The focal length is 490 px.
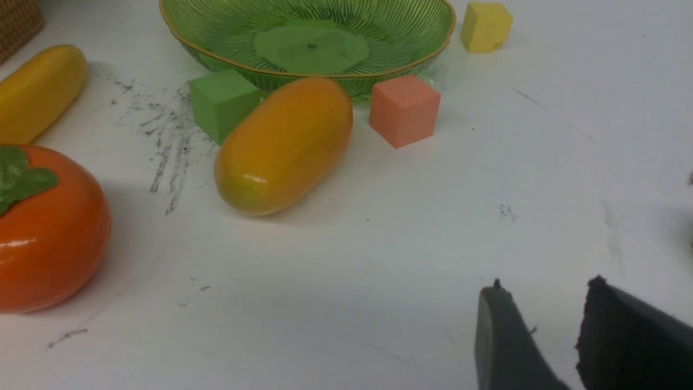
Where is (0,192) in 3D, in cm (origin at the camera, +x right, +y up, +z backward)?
(-15.1, 0.5, -20.8)

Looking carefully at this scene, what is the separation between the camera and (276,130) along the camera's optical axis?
26.5 cm

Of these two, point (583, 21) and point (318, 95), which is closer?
point (318, 95)

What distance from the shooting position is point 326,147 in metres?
0.281

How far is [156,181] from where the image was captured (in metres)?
0.310

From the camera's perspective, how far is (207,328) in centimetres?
23.8

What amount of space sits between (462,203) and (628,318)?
0.726 ft

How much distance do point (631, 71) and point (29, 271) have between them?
507 mm

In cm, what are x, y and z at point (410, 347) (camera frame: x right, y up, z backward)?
(2.6, -7.0, -23.9)

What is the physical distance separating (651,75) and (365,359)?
417 mm

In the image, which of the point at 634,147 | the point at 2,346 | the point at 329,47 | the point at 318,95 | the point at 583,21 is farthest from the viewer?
the point at 583,21

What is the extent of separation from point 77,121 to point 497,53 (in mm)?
370

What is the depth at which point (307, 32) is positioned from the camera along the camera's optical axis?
0.472 metres

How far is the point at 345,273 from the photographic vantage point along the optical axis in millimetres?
269

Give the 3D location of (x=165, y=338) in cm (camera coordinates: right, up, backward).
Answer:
(-9.0, -6.3, -23.2)

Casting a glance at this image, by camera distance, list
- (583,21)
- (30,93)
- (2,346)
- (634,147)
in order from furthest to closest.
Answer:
1. (583,21)
2. (634,147)
3. (30,93)
4. (2,346)

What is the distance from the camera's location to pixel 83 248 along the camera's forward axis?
0.728 feet

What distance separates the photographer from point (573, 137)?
385 mm

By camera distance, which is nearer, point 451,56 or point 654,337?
point 654,337

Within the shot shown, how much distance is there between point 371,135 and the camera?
36.4 cm

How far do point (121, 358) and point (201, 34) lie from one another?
0.989 ft

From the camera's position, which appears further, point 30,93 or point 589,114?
point 589,114

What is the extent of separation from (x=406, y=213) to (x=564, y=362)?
0.120m
